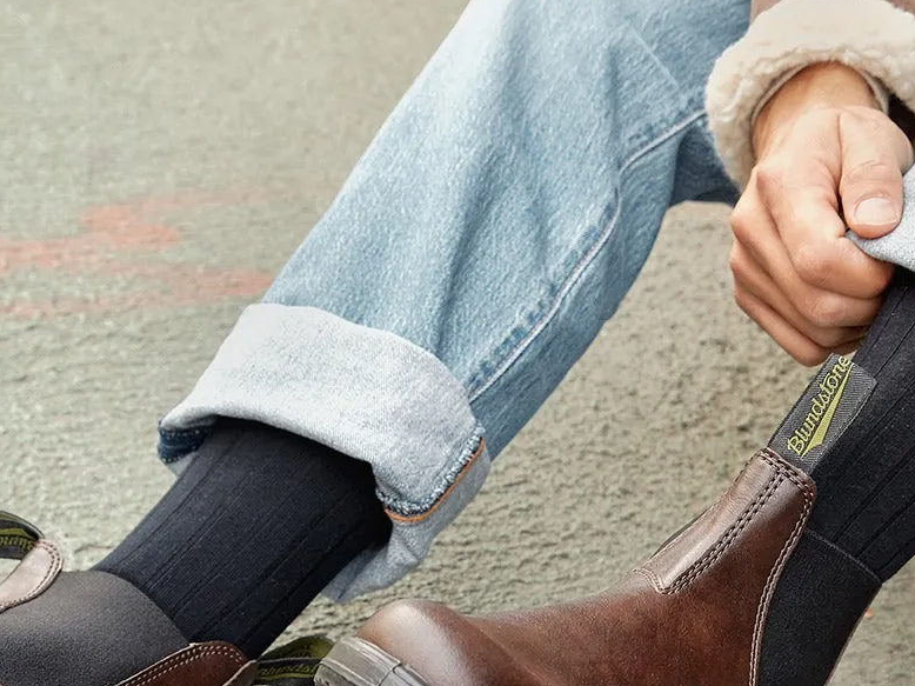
How about the rolled denim cuff located at (348, 419), does it exceed 0.1 m across?
[a] Yes [b] No
-> a
Length of the straight line joining the shearling cuff located at (830, 42) and the rolled denim cuff located at (348, 419)?
[a] 0.15 m [b] 0.32 m [c] 0.07 m [d] 0.04 m
-> b
What's the z-distance of the rolled denim cuff located at (348, 419) from the camera?
[a] 2.25 m [b] 1.23 m [c] 4.11 m
-> b
